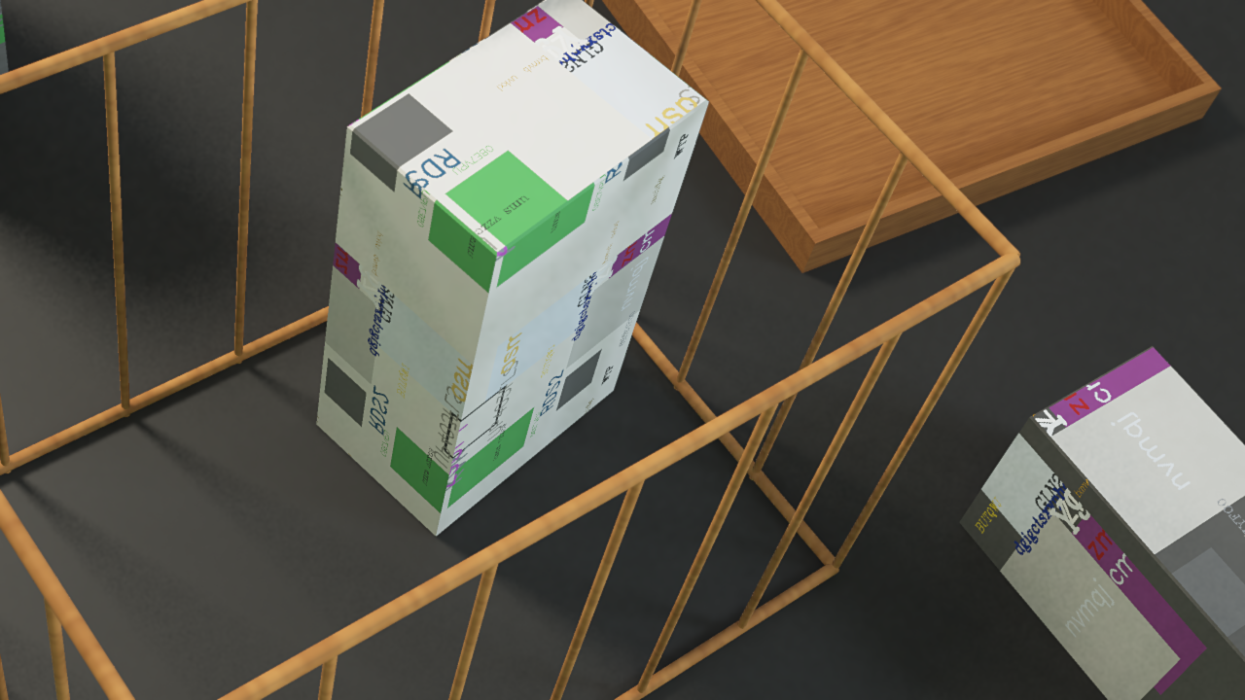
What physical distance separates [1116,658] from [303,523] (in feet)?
0.944

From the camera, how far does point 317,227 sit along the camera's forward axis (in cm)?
73.3

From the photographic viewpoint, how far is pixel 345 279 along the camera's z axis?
23.79 inches

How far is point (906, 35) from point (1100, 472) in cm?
28.0

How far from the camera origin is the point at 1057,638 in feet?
2.257

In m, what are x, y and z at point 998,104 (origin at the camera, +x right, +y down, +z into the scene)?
(0.166, -0.108, 0.837)

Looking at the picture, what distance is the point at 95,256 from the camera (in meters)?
0.706

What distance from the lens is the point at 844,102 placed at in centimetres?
82.0

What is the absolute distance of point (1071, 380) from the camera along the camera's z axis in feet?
2.491

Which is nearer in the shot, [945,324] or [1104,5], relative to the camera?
[945,324]

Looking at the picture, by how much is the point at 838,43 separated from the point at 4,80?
430 millimetres

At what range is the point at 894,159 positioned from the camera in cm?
80.6

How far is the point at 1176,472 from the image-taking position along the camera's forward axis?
2.124 ft

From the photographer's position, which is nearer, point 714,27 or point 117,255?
point 117,255

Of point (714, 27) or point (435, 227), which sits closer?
point (435, 227)

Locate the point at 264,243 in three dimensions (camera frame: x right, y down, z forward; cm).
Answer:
(-13.7, -4.1, 72.4)

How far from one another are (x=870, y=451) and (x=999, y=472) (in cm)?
6.0
